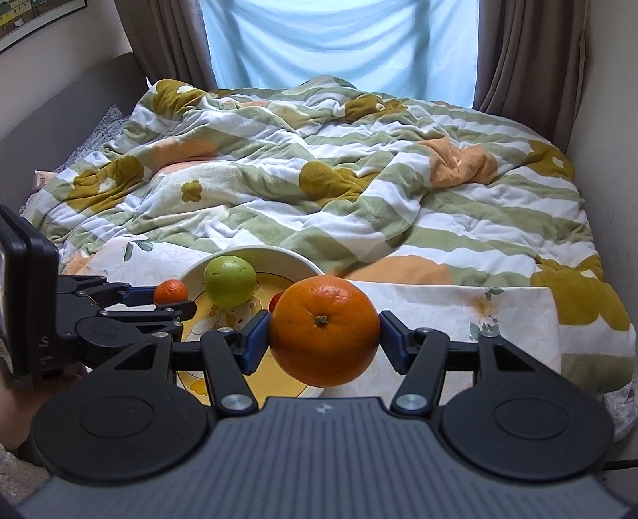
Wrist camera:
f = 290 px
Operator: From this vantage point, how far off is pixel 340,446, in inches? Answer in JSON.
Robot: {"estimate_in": 1.7}
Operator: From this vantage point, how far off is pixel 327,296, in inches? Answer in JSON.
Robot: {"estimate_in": 4.8}
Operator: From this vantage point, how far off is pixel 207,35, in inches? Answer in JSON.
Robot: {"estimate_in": 44.4}
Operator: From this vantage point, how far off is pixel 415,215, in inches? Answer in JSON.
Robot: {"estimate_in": 24.4}
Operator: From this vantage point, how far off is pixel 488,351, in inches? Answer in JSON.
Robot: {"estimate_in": 3.0}
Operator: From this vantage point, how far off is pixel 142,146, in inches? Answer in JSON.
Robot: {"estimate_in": 33.1}
